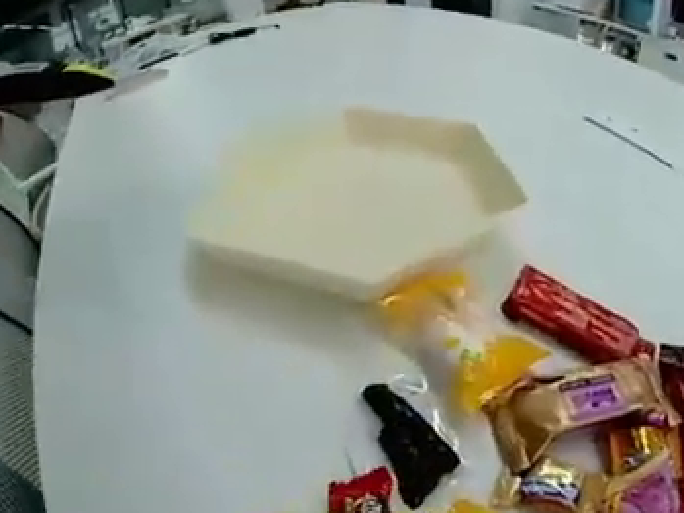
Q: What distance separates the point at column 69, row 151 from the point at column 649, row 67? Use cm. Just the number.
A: 246.9
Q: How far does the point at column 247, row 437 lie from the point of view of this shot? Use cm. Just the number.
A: 16.4
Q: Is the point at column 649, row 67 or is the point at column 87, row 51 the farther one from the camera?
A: point at column 87, row 51
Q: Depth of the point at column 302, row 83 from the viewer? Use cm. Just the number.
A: 55.1
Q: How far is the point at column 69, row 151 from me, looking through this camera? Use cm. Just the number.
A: 54.0
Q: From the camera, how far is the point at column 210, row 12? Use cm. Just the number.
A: 505.2
